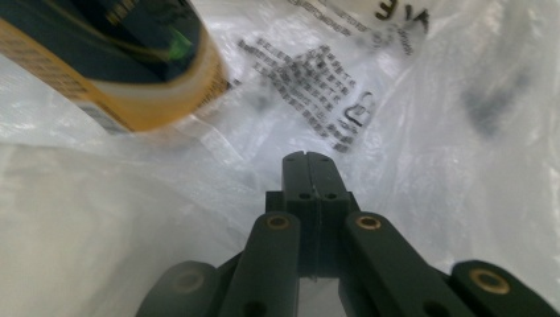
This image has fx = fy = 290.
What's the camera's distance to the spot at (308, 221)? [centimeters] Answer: Approximately 7.7 centimeters
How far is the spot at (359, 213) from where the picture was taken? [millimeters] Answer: Approximately 73 millimeters
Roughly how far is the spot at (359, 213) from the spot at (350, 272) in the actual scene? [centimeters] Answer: Approximately 1.5 centimeters
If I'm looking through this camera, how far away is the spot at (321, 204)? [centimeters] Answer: Approximately 7.7 centimeters
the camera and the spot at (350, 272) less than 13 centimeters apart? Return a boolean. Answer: True
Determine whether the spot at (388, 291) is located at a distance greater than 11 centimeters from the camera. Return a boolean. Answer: False
